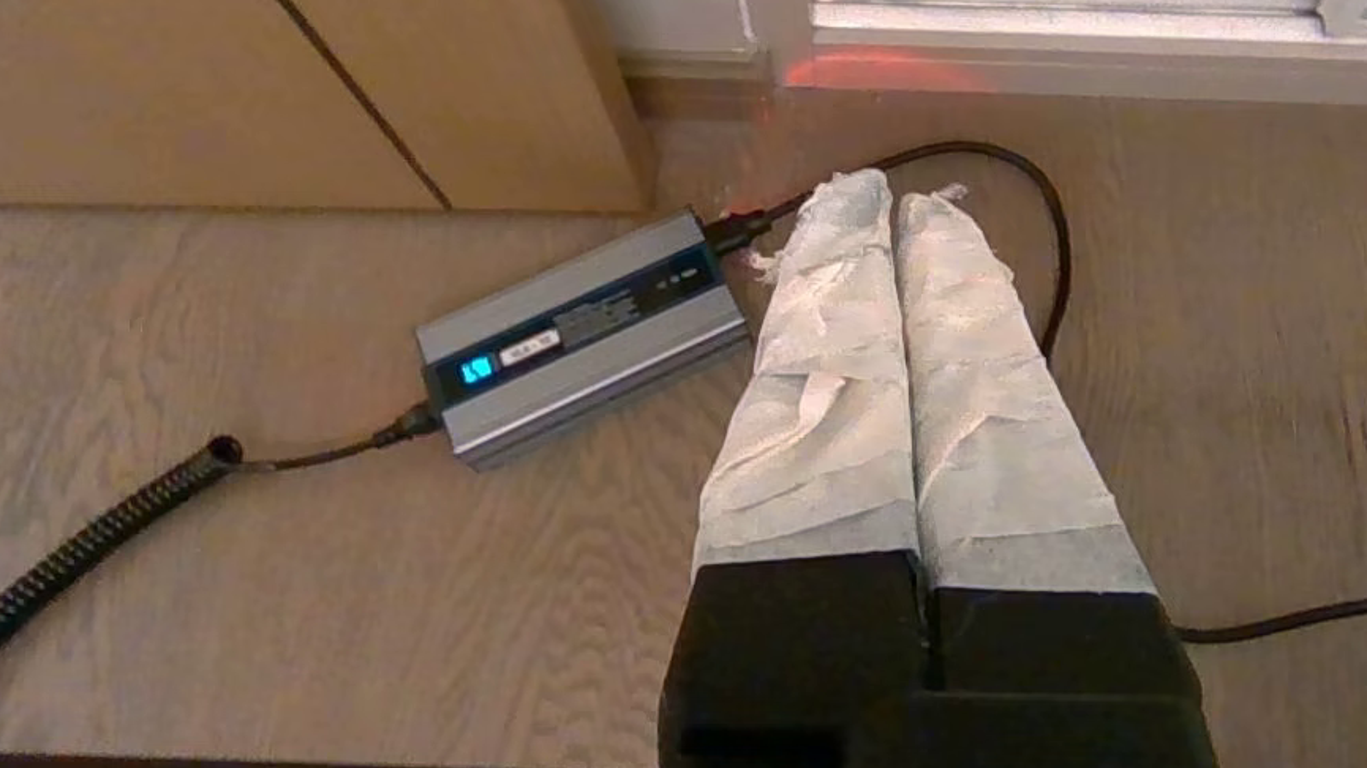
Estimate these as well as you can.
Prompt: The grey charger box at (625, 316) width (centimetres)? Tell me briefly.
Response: The width across the grey charger box at (625, 316) works out to 11 centimetres.

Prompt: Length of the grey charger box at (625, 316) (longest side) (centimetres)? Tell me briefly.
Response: End to end, the grey charger box at (625, 316) spans about 23 centimetres.

